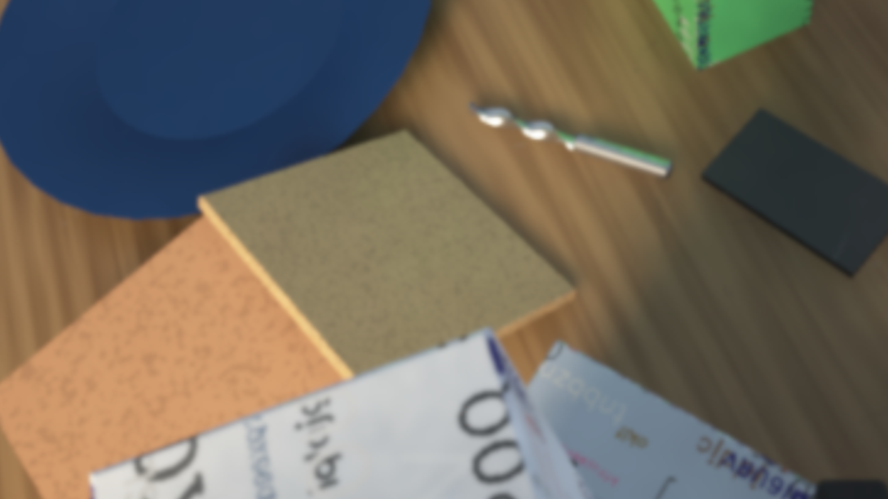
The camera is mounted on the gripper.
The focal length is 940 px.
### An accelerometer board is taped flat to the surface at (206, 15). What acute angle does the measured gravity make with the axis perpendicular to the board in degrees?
0 degrees

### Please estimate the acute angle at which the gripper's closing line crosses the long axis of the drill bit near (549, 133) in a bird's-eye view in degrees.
25 degrees

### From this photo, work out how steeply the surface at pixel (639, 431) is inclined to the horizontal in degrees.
0 degrees

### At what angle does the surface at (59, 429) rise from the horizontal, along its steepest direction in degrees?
0 degrees

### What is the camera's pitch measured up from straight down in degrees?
29 degrees

